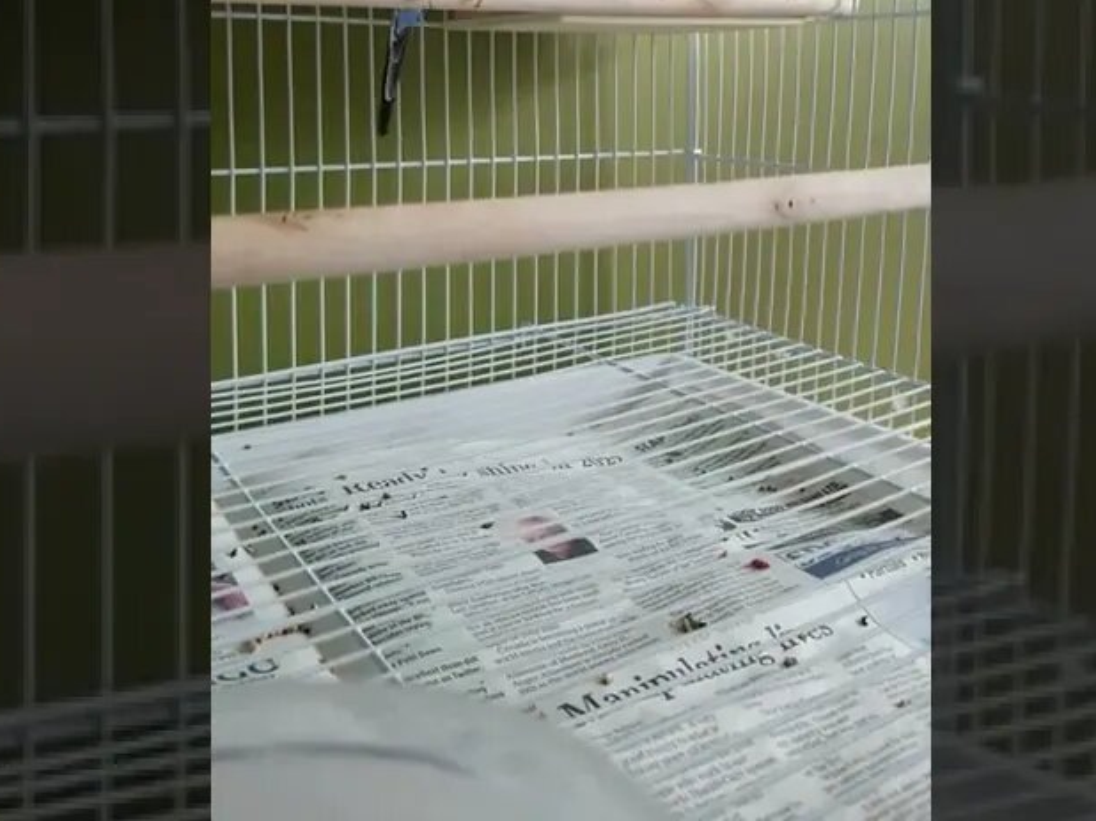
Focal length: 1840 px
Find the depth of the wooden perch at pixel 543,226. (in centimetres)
62.8 centimetres.

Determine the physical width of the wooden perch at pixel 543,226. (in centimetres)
1.6 centimetres.

